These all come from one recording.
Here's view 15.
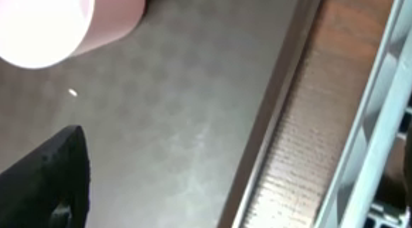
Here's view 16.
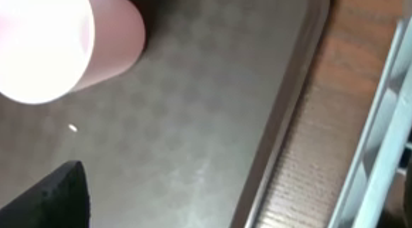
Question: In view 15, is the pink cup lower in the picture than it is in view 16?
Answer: no

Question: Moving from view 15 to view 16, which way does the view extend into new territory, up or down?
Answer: up

